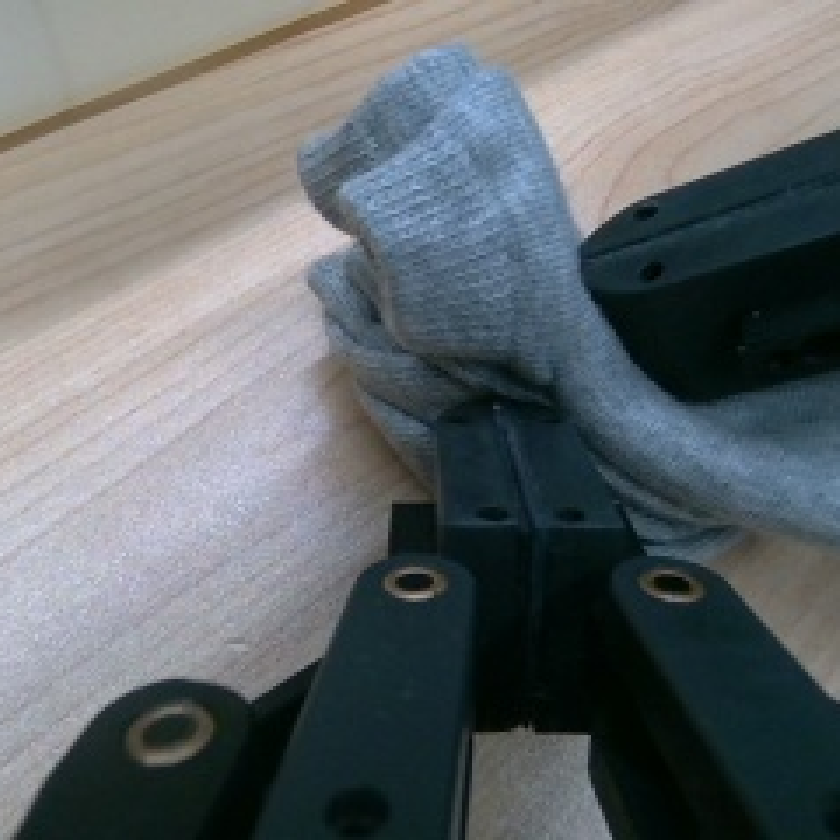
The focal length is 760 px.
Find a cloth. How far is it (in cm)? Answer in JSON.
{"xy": [463, 313], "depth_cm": 8.2}
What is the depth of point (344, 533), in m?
0.114
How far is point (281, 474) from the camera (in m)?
0.118
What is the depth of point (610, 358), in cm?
8.8
